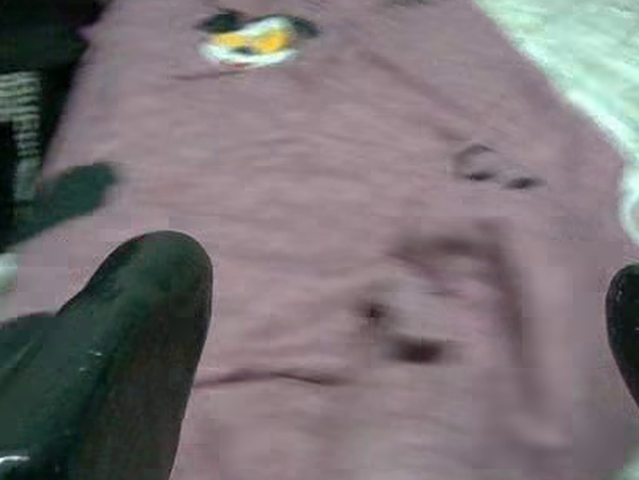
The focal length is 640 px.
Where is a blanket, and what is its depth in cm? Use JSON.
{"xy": [341, 226], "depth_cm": 38.2}
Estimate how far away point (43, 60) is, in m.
0.922
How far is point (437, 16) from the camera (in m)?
0.703
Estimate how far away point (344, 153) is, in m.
0.461
